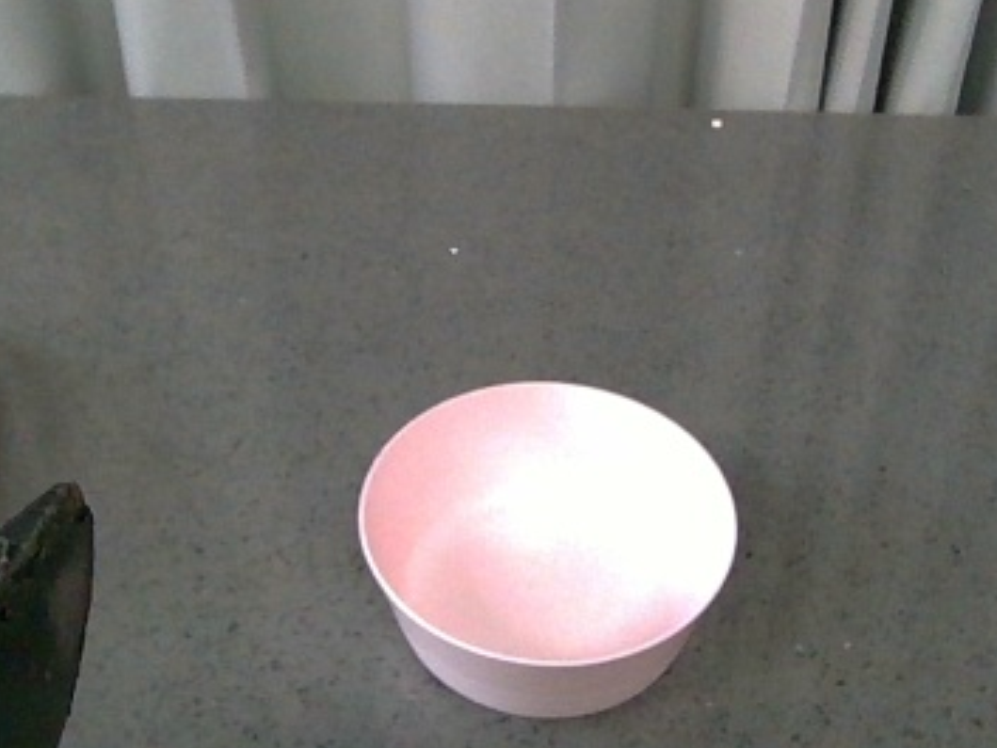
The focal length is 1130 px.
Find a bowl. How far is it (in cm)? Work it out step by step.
Pixel: (549, 526)
Opposite edges: (481, 392), (632, 694)
Apparent size = √((632 − 481)² + (694 − 392)²) = 338 px
True size ≈ 11.8 cm
Distance from the camera = focal length × true size ÷ apparent size = 1130 × 11.8 ÷ 338 = 39.4 cm
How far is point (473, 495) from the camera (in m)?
0.41
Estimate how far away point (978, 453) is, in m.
0.45
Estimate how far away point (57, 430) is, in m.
0.46
